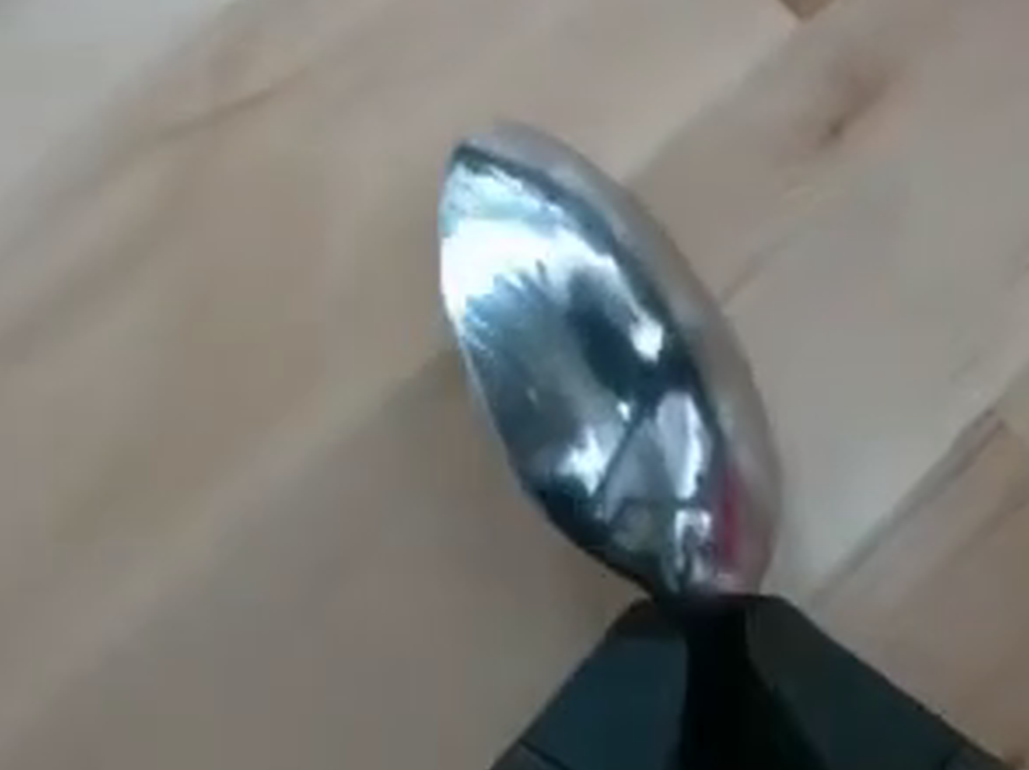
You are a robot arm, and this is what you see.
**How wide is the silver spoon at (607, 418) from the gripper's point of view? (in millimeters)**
~22 millimeters

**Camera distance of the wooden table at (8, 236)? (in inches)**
~4.0 inches

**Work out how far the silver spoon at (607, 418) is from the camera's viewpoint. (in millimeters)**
~95 millimeters

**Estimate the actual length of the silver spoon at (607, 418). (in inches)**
~1.8 inches

